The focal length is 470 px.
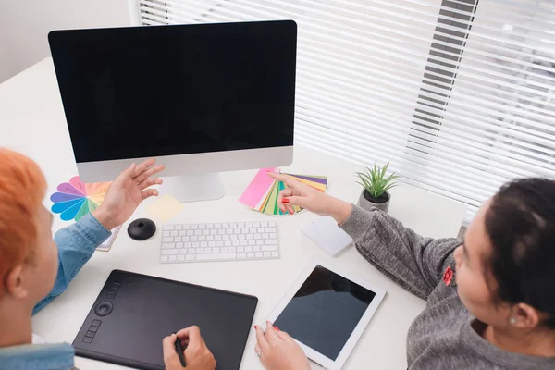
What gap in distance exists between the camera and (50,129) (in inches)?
59.0

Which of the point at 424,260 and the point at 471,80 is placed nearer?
the point at 424,260

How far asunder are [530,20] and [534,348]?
3.10 ft

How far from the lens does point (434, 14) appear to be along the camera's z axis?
4.65 feet

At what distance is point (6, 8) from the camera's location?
87.4 inches

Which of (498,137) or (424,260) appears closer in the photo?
(424,260)

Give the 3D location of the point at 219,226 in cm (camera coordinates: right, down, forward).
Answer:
(-15, 10, 119)

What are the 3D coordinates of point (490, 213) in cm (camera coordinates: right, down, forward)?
(32, 4, 70)

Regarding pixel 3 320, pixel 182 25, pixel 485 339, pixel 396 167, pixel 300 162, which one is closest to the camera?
pixel 3 320

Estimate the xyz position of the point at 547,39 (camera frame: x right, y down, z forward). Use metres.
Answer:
(0.74, -0.40, 1.28)

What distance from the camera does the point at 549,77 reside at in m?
1.33

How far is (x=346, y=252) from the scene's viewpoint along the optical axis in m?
1.16

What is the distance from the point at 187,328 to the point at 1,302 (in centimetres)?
35

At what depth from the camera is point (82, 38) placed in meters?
0.96

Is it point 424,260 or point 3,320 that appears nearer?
point 3,320

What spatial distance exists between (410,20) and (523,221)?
0.98m

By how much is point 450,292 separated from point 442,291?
2 cm

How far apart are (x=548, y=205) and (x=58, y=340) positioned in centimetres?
90

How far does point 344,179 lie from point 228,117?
444 millimetres

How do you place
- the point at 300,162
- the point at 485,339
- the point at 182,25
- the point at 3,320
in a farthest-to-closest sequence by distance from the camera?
the point at 300,162 → the point at 182,25 → the point at 485,339 → the point at 3,320

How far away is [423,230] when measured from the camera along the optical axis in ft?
4.11

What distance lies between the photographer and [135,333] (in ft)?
3.08

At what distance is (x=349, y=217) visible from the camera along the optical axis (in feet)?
3.61
